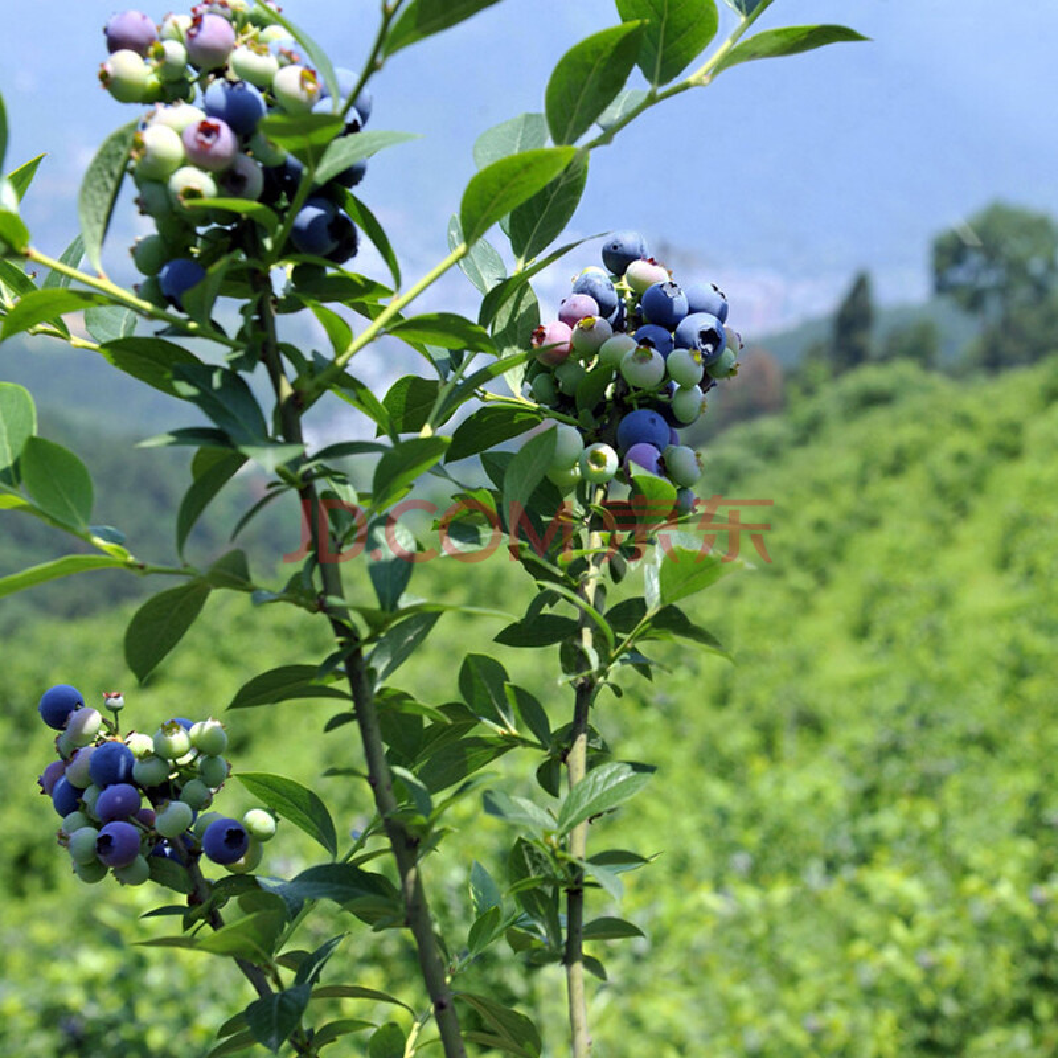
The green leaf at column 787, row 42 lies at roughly 0.449 metres from the camera.
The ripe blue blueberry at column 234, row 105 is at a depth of 0.410 metres.
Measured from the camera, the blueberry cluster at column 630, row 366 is 0.486 metres away.
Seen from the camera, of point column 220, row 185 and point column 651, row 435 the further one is point column 651, row 435.
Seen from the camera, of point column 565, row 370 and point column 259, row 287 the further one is point column 565, row 370.
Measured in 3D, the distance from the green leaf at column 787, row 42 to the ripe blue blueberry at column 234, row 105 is 0.151 metres.
